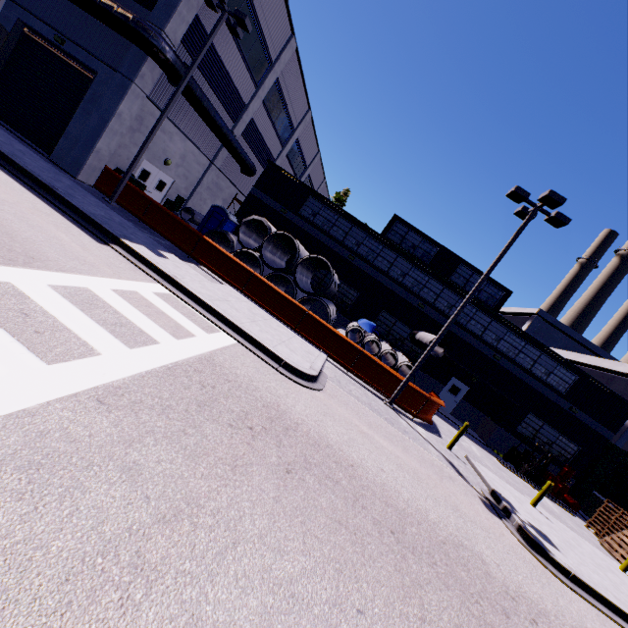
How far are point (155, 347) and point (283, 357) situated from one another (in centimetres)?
402

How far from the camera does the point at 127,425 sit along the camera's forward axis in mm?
3723

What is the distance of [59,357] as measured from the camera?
4.01 meters

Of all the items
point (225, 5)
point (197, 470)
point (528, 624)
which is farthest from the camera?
point (225, 5)

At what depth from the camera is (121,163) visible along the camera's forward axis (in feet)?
53.0

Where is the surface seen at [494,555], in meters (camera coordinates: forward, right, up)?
(6.88, 3.94, -5.30)

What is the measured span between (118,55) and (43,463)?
1857cm

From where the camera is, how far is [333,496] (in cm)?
508

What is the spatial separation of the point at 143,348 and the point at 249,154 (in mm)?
24252

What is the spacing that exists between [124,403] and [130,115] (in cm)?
1630

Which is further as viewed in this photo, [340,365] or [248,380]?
[340,365]

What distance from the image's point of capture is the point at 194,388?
5355 millimetres

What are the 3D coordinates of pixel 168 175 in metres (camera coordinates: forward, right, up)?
(19.36, -8.98, 8.56)

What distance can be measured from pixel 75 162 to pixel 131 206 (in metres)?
2.98

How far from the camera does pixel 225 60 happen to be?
58.2 ft

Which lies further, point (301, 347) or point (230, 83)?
point (230, 83)

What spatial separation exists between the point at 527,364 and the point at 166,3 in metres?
28.1

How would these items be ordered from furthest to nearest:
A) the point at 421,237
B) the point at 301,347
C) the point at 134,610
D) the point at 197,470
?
the point at 421,237, the point at 301,347, the point at 197,470, the point at 134,610

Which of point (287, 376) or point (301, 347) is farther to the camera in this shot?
point (301, 347)

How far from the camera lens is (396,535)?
522 centimetres

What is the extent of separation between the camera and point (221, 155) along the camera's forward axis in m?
22.2

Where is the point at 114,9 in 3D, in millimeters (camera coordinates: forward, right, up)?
(12703, -8078, 12326)

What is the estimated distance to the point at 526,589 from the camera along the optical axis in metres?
6.42
